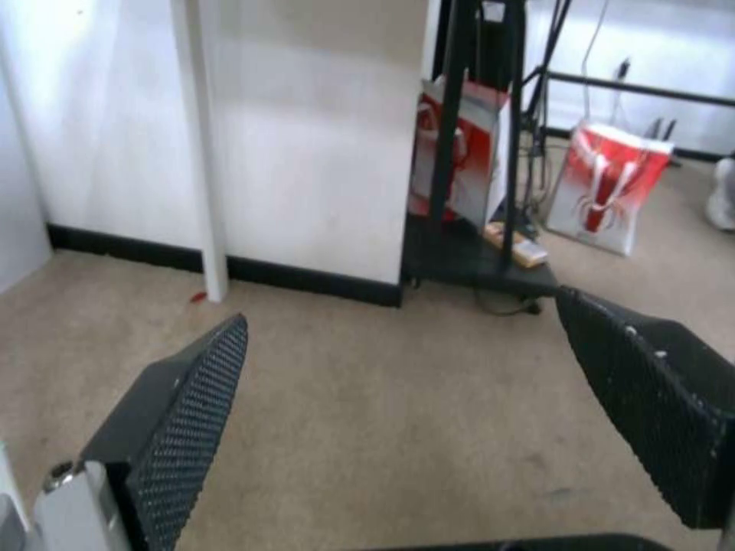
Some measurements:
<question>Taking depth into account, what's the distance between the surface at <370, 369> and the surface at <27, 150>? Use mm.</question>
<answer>876 millimetres</answer>
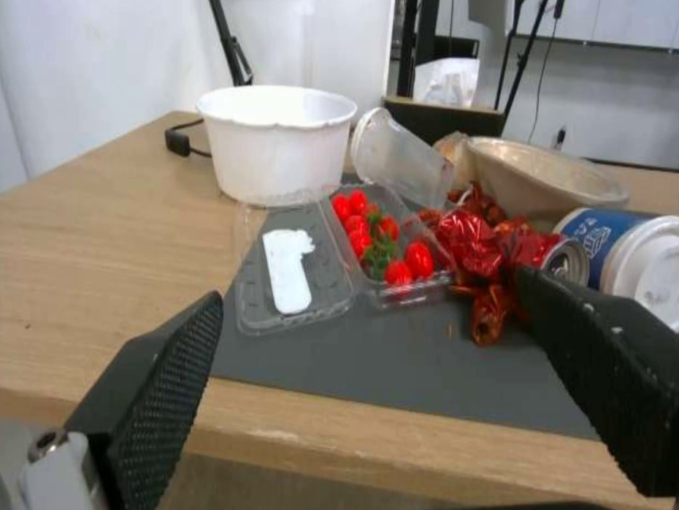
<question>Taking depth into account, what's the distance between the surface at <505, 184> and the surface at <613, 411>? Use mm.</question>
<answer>410 millimetres</answer>
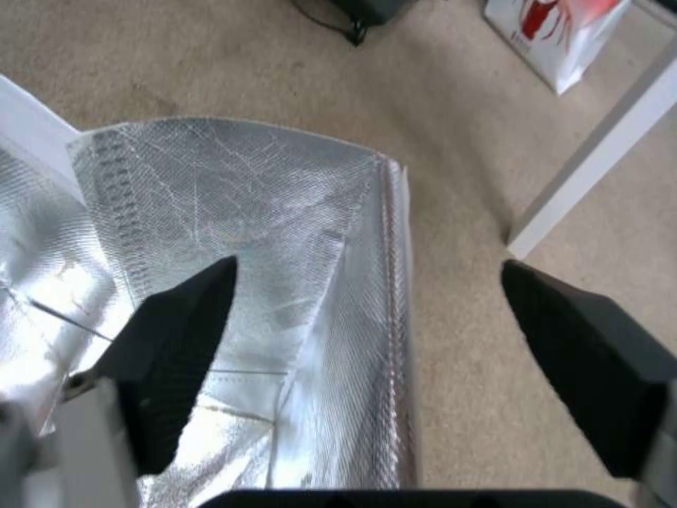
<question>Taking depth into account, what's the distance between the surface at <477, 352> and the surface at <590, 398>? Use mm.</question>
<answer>407 millimetres</answer>
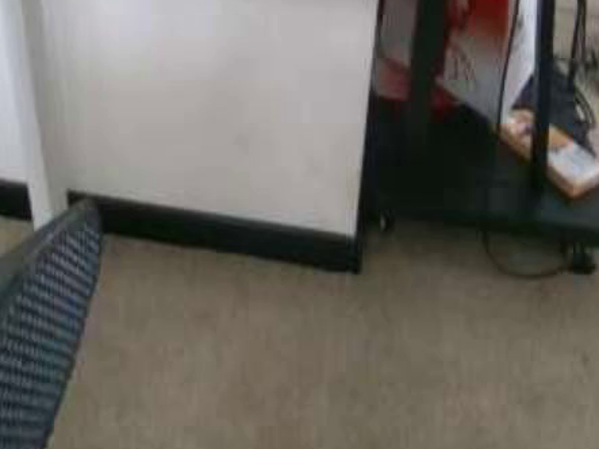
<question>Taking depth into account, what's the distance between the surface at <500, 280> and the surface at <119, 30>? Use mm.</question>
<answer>627 millimetres</answer>
